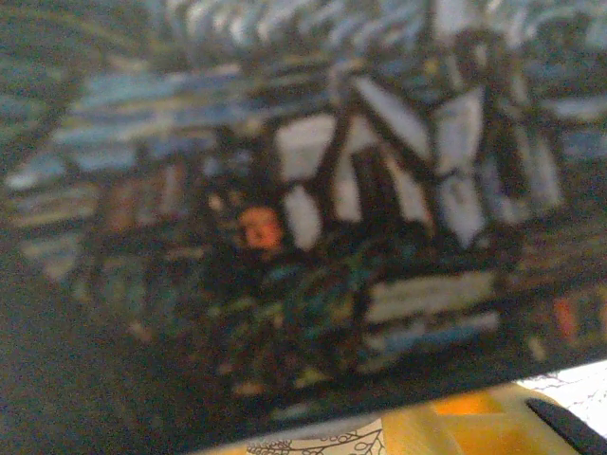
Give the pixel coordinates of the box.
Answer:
(313,218)

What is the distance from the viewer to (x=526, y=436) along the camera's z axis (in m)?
0.056

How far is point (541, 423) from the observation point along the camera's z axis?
2.25 inches
